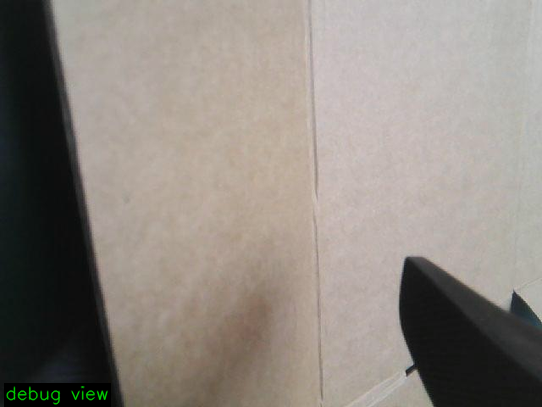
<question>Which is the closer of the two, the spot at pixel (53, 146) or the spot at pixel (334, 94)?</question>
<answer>The spot at pixel (53, 146)</answer>
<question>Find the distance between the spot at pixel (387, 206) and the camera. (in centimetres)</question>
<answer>19.2 centimetres</answer>
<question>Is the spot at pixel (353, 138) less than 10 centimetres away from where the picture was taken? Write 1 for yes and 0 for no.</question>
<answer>0</answer>
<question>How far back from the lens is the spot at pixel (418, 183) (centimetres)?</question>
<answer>20.4 centimetres</answer>
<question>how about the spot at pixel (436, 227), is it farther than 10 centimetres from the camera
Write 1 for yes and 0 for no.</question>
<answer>1</answer>
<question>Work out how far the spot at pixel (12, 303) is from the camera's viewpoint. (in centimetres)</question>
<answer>10.2 centimetres</answer>
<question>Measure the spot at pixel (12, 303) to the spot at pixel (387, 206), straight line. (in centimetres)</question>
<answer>14.8 centimetres</answer>
